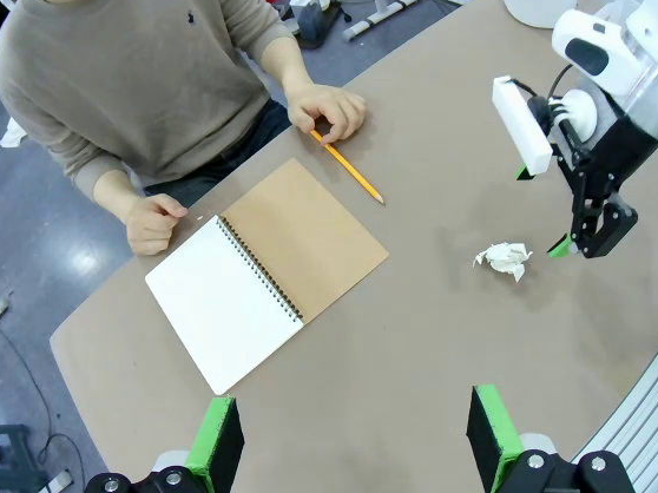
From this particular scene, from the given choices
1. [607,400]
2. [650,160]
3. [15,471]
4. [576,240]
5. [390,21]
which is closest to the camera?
[576,240]

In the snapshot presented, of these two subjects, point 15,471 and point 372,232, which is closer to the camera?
point 372,232

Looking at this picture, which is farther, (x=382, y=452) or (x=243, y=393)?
(x=243, y=393)

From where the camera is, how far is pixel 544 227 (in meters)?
0.506

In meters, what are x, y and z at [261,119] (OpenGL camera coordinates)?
(-0.141, 0.267, -0.862)

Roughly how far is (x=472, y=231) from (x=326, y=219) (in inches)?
7.55

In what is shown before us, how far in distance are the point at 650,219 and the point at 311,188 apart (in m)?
0.488

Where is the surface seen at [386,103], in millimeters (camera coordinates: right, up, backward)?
(88, 218, -621)

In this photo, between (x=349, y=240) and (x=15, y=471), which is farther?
(x=15, y=471)

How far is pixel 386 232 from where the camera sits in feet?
1.782

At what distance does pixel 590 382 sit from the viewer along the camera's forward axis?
424mm

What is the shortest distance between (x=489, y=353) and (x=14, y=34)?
76.0 cm

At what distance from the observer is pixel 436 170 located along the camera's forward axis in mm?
563

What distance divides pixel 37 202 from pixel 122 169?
1.671 m

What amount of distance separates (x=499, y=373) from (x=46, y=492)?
178.4cm

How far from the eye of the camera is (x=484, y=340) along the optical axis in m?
0.470

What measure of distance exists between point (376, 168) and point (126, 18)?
41.9 cm

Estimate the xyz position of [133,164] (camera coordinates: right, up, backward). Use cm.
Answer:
(-37.0, 15.9, -74.5)

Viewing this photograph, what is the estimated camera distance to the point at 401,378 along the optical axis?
472mm

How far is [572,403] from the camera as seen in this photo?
42.0 cm

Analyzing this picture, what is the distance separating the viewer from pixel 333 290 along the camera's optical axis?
0.527m

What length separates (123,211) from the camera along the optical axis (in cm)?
60.8

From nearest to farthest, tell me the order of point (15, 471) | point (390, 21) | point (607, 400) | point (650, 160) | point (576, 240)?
point (576, 240)
point (607, 400)
point (650, 160)
point (15, 471)
point (390, 21)
